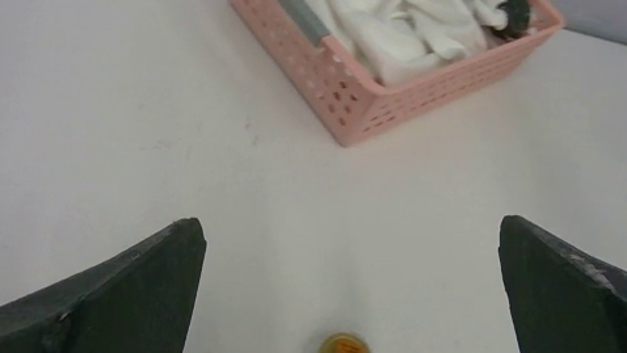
Prompt: What's the along-axis gap between the gripper tips and the pink slatted basket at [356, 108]?
A. 203mm B. 95mm
Response: A.

Prompt: what sideways move puts the gripper in line with the pink slatted basket?
Response: 3mm to the right.

